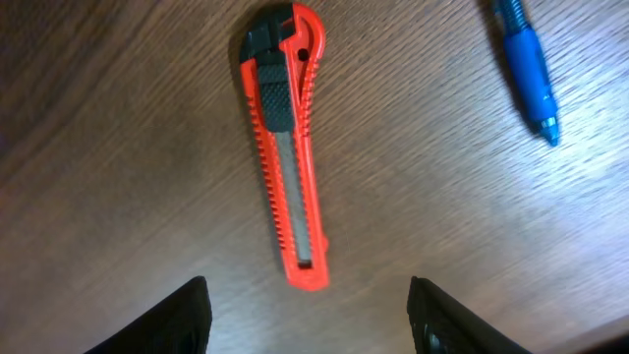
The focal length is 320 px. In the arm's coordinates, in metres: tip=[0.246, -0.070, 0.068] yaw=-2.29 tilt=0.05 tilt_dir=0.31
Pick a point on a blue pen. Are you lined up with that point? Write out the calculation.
Blue pen: pixel (523, 48)
Where the gripper would land: (318, 189)
Error right in the image ≈ 0.082 m
Error up in the image ≈ 0.067 m
Image right, in the arm's axes = (cos(yaw), sin(yaw)) = (cos(-2.29), sin(-2.29)) = (-0.659, -0.752)
Image up, in the arm's axes = (-sin(yaw), cos(yaw)) = (0.752, -0.659)
Move = error right * image right + error up * image up = 0.082 * (-0.659, -0.752) + 0.067 * (0.752, -0.659) = (-0.004, -0.106) m
New position = tip + move = (0.246, -0.070) + (-0.004, -0.106) = (0.242, -0.176) m
Distance to move = sqrt((-0.004)^2 + (-0.106)^2) = 0.106 m
Lined up (within 0.02 m)? 0.106 >= 0.02, so no
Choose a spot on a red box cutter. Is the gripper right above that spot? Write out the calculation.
Red box cutter: pixel (285, 40)
Where the gripper would land: (318, 189)
Error right in the image ≈ -0.015 m
Error up in the image ≈ 0.069 m
Image right, in the arm's axes = (cos(yaw), sin(yaw)) = (cos(-2.29), sin(-2.29)) = (-0.659, -0.752)
Image up, in the arm's axes = (-sin(yaw), cos(yaw)) = (0.752, -0.659)
Move = error right * image right + error up * image up = -0.015 * (-0.659, -0.752) + 0.069 * (0.752, -0.659) = (0.062, -0.034) m
New position = tip + move = (0.246, -0.070) + (0.062, -0.034) = (0.308, -0.104) m
Distance to move = sqrt(0.062^2 + (-0.034)^2) = 0.071 m
Lined up (within 0.02 m)? 0.071 >= 0.02, so no
